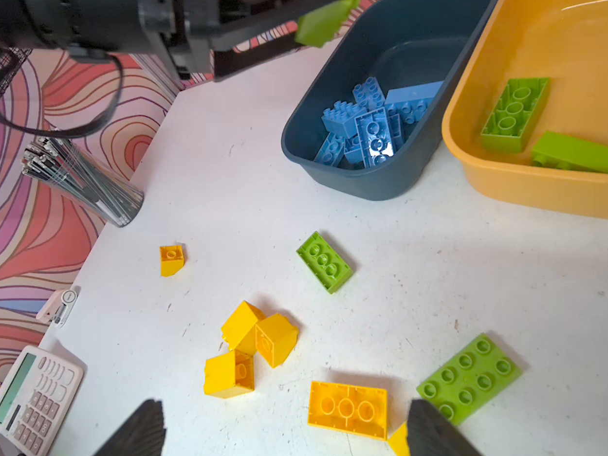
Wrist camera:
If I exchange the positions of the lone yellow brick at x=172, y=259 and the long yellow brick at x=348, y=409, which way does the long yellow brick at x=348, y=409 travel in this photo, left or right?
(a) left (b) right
(a) left
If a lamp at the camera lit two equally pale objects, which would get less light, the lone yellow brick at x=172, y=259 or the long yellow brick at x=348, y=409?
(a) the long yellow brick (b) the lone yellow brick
(b) the lone yellow brick
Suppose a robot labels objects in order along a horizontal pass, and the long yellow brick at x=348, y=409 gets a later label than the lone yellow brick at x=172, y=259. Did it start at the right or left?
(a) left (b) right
(a) left
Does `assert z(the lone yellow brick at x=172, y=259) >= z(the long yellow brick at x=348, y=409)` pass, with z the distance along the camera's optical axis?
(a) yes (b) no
(a) yes
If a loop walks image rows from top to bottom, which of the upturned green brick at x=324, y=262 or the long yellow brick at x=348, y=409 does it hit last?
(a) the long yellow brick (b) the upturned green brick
(a) the long yellow brick
